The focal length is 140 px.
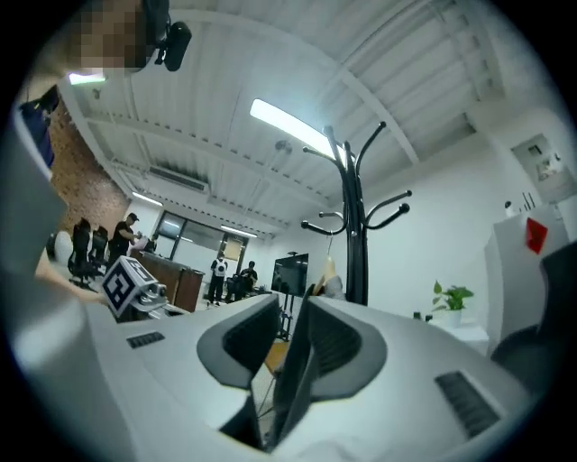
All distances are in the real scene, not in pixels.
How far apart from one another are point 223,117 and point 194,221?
3858 millimetres

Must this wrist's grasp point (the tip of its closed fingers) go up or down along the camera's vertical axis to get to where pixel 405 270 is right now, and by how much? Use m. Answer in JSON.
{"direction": "down", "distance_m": 0.352}

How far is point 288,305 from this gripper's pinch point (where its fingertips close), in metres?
2.65

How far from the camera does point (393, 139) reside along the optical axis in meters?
1.19

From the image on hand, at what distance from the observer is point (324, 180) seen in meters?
2.14

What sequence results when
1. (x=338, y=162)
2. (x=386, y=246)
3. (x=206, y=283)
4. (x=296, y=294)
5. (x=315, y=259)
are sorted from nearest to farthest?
1. (x=338, y=162)
2. (x=386, y=246)
3. (x=296, y=294)
4. (x=315, y=259)
5. (x=206, y=283)

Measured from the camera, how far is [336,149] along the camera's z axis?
24.8cm

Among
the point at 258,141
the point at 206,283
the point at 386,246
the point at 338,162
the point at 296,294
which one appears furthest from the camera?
the point at 206,283

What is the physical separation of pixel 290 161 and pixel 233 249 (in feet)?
11.72

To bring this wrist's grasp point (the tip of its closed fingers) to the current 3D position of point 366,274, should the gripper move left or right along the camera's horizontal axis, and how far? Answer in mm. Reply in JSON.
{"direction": "right", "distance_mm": 170}

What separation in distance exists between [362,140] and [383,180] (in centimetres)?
64.8

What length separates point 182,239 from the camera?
3.82 metres

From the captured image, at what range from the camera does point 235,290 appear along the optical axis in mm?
2918

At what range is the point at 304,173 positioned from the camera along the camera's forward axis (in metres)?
2.08

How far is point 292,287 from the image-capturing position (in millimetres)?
2159

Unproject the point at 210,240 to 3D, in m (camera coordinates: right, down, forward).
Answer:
(-2.719, 0.367, 4.218)

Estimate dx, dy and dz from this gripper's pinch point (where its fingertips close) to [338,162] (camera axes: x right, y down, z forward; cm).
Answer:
(11.1, -19.8, 16.1)

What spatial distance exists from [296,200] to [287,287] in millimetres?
1727

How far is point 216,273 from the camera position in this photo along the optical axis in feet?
12.31

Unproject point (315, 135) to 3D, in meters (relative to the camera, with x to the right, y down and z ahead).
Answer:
(0.234, -0.862, 1.091)

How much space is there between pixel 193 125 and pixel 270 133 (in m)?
1.15

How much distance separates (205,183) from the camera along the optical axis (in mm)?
2394

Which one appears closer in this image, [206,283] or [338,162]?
[338,162]

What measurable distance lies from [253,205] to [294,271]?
75.55 inches

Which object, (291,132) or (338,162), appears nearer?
(338,162)

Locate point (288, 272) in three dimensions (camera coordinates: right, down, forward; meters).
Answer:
(-0.029, 0.770, 2.400)
